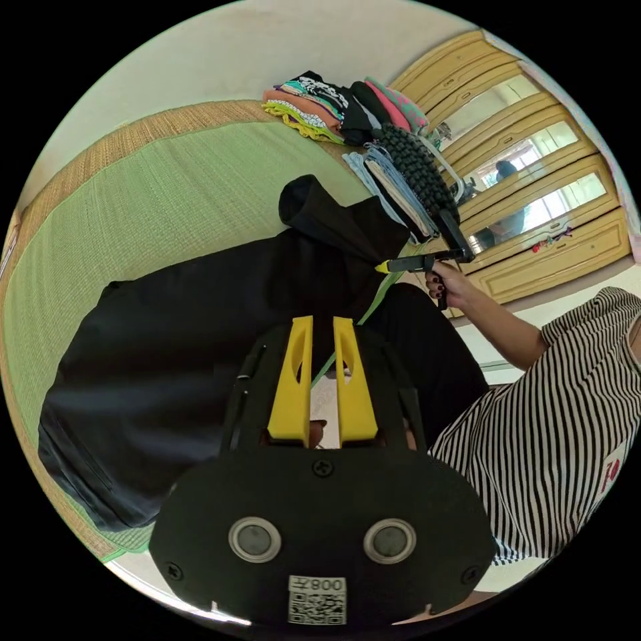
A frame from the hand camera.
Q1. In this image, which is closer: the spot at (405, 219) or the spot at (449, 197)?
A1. The spot at (449, 197).

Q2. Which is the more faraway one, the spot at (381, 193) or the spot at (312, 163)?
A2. The spot at (381, 193).

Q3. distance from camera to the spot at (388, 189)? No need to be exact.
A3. Approx. 591 millimeters.

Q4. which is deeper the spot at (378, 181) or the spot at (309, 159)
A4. The spot at (378, 181).

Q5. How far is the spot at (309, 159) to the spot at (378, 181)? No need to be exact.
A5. Approx. 286 millimeters.

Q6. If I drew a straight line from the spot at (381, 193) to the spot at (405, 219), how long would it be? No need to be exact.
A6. Approx. 143 millimeters.

